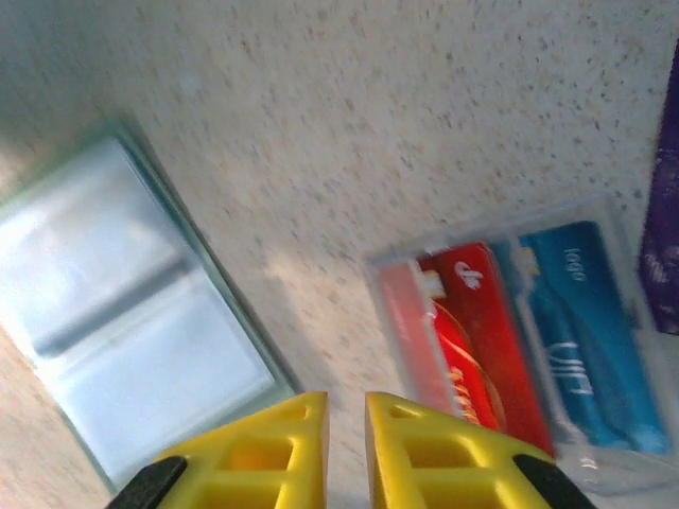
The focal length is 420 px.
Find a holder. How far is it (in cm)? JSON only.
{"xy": [127, 329], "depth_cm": 19.4}
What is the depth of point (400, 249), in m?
0.20
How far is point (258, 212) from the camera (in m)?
0.20
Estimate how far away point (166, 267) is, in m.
0.20
